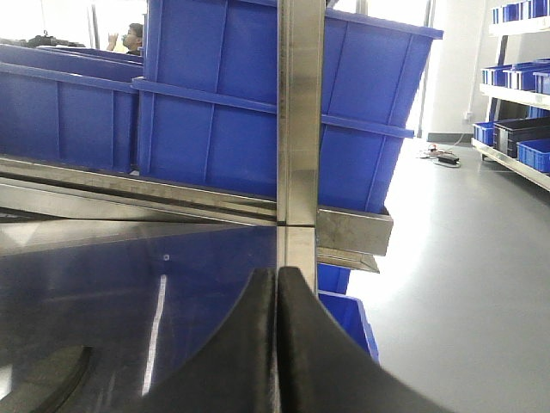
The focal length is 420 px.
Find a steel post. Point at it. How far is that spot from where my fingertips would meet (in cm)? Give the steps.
Where the fingertips would meet: at (274, 297), depth ≈ 12.0 cm
Steel post: at (300, 129), depth ≈ 63.9 cm
Forward = object depth − fingertip depth = 63.9 − 12.0 = 51.9 cm
Right of the fingertips ≈ 3.9 cm
Down from the fingertips ≈ -12.5 cm
Distance = √(forward² + right² + down²) = √(51.9² + 3.9² + (-12.5)²) = 53.5 cm
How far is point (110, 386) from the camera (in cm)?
34.6
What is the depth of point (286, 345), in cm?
9.5
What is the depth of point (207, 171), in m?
0.762
